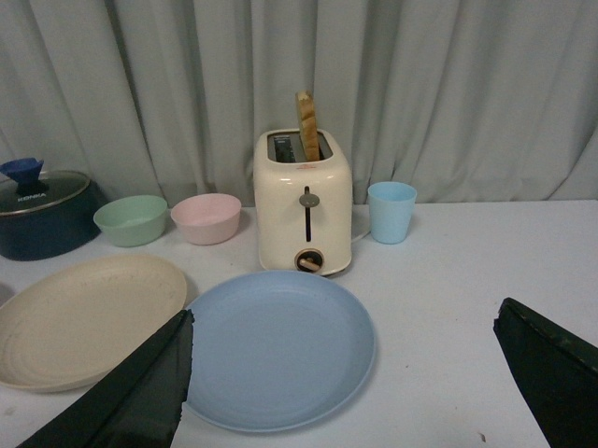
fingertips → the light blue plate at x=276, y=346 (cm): 34
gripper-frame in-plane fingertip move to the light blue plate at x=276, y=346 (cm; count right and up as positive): (-3, -26)
